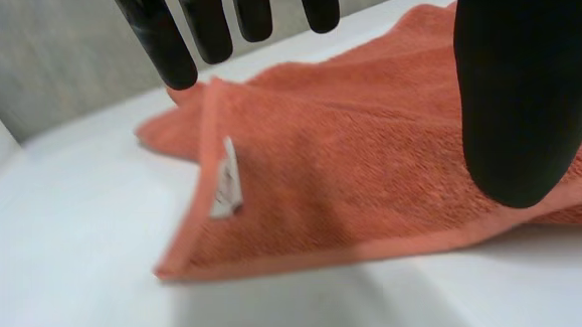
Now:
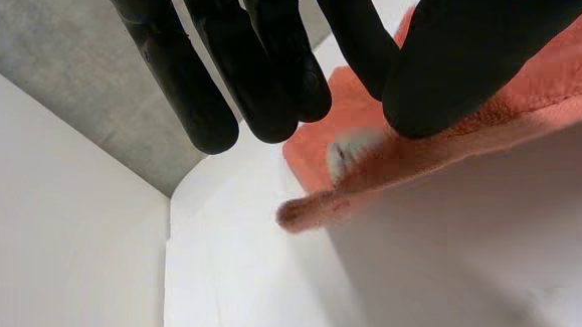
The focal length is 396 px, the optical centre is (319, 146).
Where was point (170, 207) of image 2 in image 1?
[13, 155]
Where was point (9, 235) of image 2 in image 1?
out of view
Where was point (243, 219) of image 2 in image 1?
[62, 186]
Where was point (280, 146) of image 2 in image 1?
[146, 129]
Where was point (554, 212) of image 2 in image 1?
[311, 264]
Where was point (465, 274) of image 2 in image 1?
[201, 301]
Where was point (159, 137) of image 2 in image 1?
[36, 79]
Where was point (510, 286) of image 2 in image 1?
[228, 325]
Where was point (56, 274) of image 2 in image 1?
out of view
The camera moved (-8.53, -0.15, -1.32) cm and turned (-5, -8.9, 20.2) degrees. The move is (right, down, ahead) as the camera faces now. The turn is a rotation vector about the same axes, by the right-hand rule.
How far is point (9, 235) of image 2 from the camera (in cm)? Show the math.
Same point in image 1: out of view, so can't triangulate
Estimated depth ≈ 34.7 cm
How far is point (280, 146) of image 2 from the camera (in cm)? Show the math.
Same point in image 1: (146, 129)
Lens distortion: small
Without the rotation = (146, 129) rotated by (5, 8.9, -20.2) degrees = (212, 144)
Parallax in x = 212 - 280 = -68 px
Pixels from centre = 212 - 319 = -107 px
Depth = (focal length · move right - pixels from centre · move ahead) / parallax = (396 · (-8.53) - (-107) · (-1.32)) / (-68) = (-3377.88 - 141.24) / (-68) = -3519.12 / (-68) = 51.8 cm
